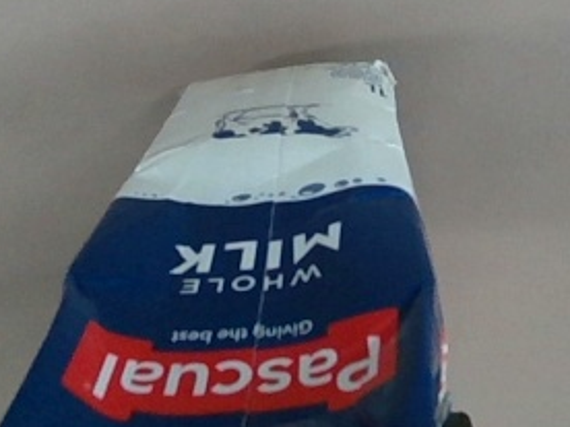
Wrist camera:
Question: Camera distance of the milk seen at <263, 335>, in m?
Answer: 0.131

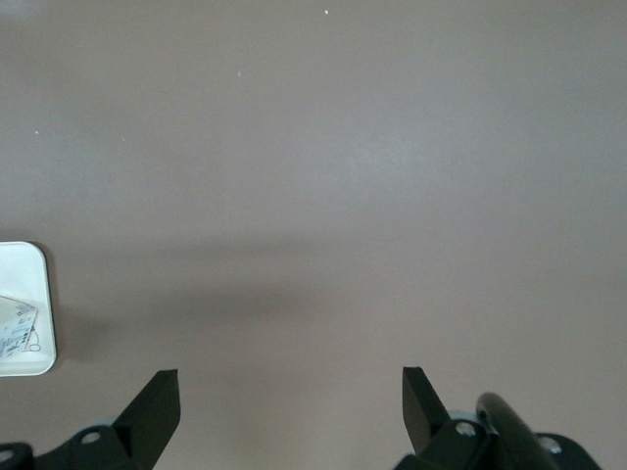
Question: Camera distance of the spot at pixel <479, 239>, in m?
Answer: 0.589

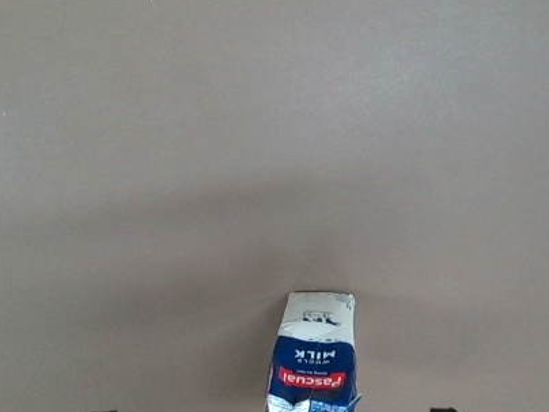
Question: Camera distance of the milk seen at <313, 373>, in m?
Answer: 0.438

